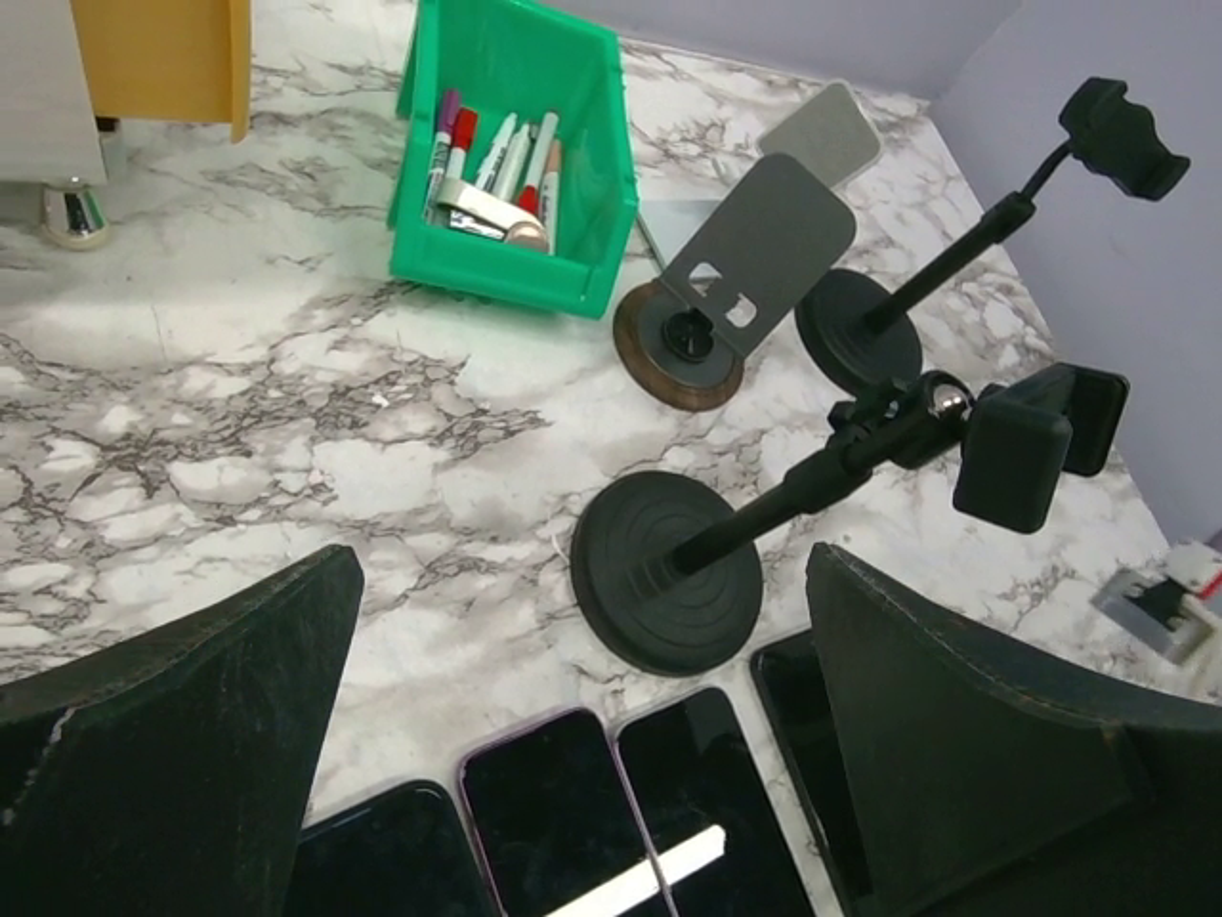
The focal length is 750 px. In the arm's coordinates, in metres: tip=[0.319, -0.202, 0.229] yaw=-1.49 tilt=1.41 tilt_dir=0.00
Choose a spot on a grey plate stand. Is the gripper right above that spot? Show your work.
Grey plate stand: pixel (764, 249)
Spot straight below the gripper: (384, 734)
Offset right in the picture ≈ 0.146 m
Offset up in the picture ≈ 0.247 m
Picture right, in the arm's axes = (cos(yaw), sin(yaw)) = (cos(-1.49), sin(-1.49)) = (0.081, -0.997)
Picture up, in the arm's axes = (-sin(yaw), cos(yaw)) = (0.997, 0.081)
Move = offset right · picture right + offset up · picture up = 0.146 · (0.081, -0.997) + 0.247 · (0.997, 0.081) = (0.258, -0.126) m
Goal = tip + move = (0.319, -0.202) + (0.258, -0.126) = (0.577, -0.328) m
Distance to move = √(0.258² + (-0.126)²) = 0.287 m
Lined up (within 0.02 m)? 0.287 ≥ 0.02, so no
